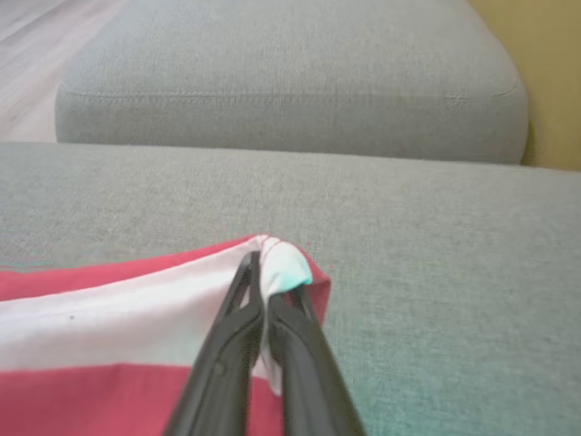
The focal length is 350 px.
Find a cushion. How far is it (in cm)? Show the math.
Location: (310, 49)
Opposite edges: (95, 37), (507, 56)
Apparent span = sqrt((507 - 95)**2 + (56 - 37)**2) = 412 px
Real span ~ 49.4 cm
Distance from the camera = focal length * real span / apparent span = 350 * 49.4 / 412 = 42.0 cm
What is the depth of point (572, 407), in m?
0.122
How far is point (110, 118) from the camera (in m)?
0.395
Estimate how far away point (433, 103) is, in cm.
35.6
